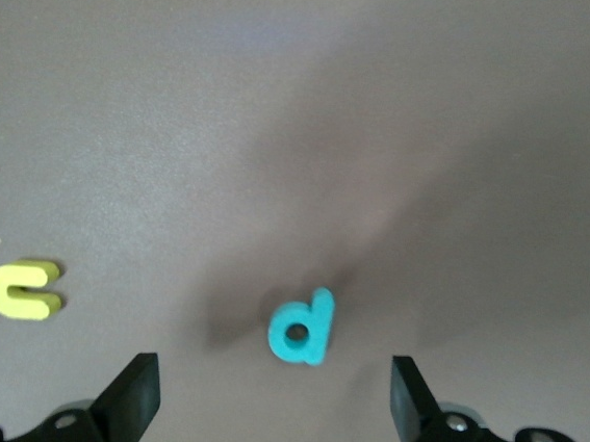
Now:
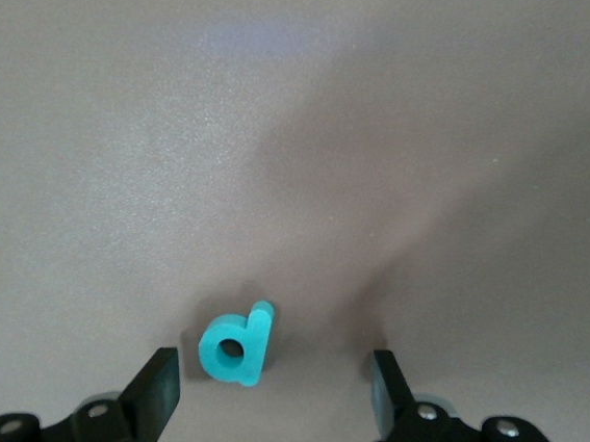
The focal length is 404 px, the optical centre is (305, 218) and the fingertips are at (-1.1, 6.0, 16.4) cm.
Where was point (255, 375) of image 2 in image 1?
[320, 355]
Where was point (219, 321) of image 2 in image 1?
[285, 308]
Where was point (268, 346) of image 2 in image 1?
[331, 328]
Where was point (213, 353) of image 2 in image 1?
[282, 337]
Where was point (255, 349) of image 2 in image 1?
[319, 331]
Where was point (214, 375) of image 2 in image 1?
[283, 357]
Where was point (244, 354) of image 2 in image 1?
[309, 336]
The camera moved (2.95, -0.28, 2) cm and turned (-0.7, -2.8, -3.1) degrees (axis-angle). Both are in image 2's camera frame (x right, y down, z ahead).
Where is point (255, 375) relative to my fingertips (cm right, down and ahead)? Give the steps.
Match in image 1: (320, 355)
Lens distortion: small
Corrected for the turn = (320, 355) rotated by (0.7, 2.8, 3.1) degrees = (332, 351)
Shift in x = 332 − 255 = 77 px
Pixels from centre = 332 − 305 = 27 px
Depth = (focal length × move right − pixels from centre × move ahead) ÷ shift = (404 × 2.95 − 27 × 2) ÷ 77 = (1191.8 − 54) ÷ 77 = 1137.8 ÷ 77 = 14.8 cm
Right of the camera = (x − centre x) × depth ÷ focal length = (255 − 305) × 14.8 ÷ 404 = -1.8 cm
Down from the camera = (y − centre y) × depth ÷ focal length = (375 − 218) × 14.8 ÷ 404 = 5.8 cm
Offset = (right, down, depth) − fingertips = (-1.8, 5.8, 14.8) − (-1.1, 6.0, 16.4) = (-0.7, -0.2, -1.6) cm
Between the fingers? yes
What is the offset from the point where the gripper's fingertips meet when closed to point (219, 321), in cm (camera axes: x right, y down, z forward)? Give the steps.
Match in image 1: (285, 308)
Lens distortion: small
Corrected for the turn = (285, 308) rotated by (0.7, 2.8, 3.1) degrees = (300, 302)
Shift in x = 300 − 219 = 81 px
Pixels from centre = 300 − 305 = -5 px
Depth = (focal length × move right − pixels from centre × move ahead) ÷ shift = (404 × 2.95 − (-5) × 2) ÷ 81 = (1191.8 − (-10)) ÷ 81 = 1201.8 ÷ 81 = 14.8 cm
Right of the camera = (x − centre x) × depth ÷ focal length = (219 − 305) × 14.8 ÷ 404 = -3.2 cm
Down from the camera = (y − centre y) × depth ÷ focal length = (321 − 218) × 14.8 ÷ 404 = 3.8 cm
Offset = (right, down, depth) − fingertips = (-3.2, 3.8, 14.8) − (-1.1, 6.0, 16.4) = (-2.1, -2.2, -1.6) cm
Between the fingers? no
